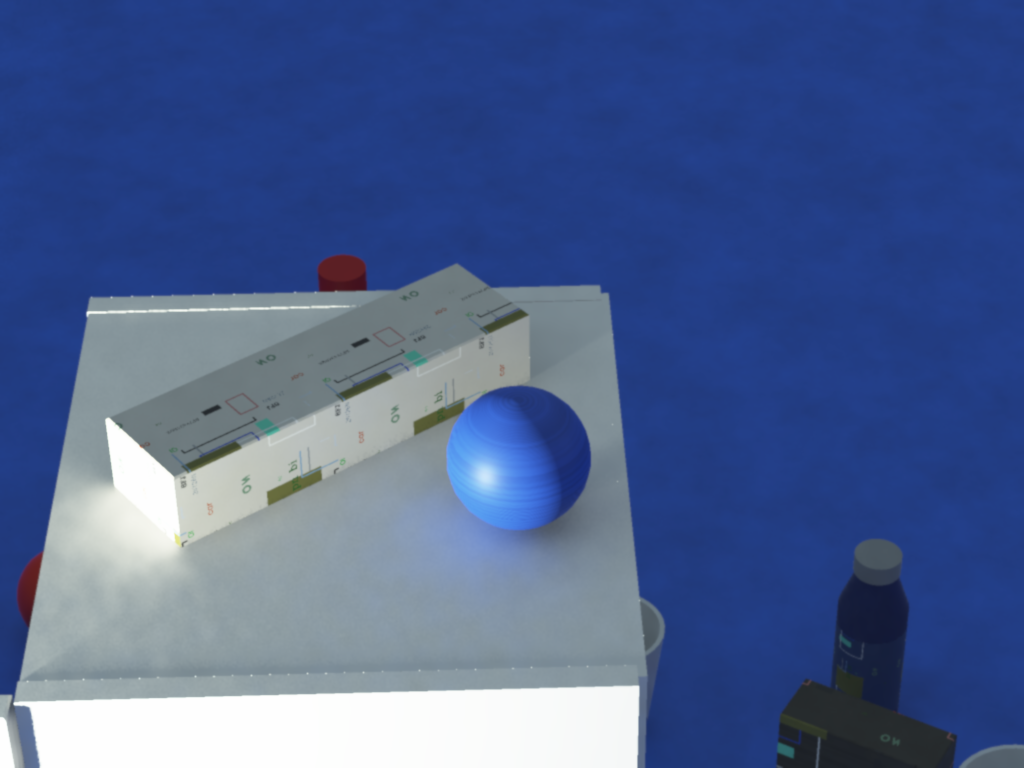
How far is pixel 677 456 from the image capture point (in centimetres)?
190.0

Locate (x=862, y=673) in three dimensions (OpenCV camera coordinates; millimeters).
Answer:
(225, 186, 1628)

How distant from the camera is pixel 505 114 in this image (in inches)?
90.80

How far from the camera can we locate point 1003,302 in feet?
6.751

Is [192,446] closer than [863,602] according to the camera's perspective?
Yes

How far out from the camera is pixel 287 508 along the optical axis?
101.7 centimetres

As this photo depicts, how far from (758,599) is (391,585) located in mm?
824

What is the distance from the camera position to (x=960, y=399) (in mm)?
1953

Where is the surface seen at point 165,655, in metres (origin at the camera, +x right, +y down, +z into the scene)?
(-0.130, 0.102, 0.948)

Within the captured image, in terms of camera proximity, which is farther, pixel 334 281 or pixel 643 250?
pixel 643 250

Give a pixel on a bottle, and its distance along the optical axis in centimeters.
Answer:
[872,627], 160.3 centimeters

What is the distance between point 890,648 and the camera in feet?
5.304

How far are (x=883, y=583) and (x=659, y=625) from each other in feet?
0.476

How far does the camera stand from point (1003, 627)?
68.66 inches

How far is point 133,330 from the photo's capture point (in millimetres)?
1117

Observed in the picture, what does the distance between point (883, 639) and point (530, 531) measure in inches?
25.83

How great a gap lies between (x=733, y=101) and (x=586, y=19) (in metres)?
0.206
